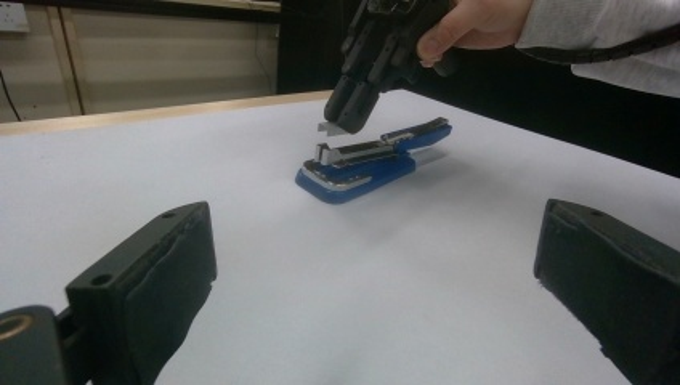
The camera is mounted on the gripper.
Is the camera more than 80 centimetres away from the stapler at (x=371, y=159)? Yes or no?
no
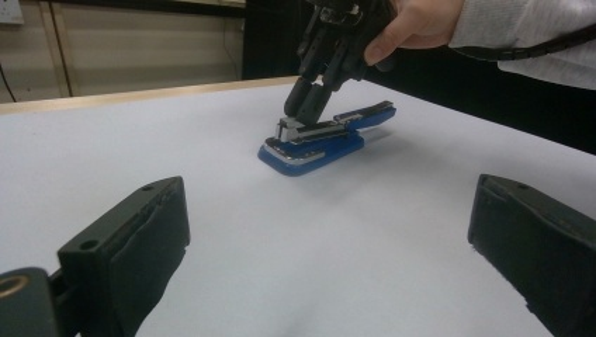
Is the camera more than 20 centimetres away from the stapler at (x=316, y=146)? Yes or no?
yes
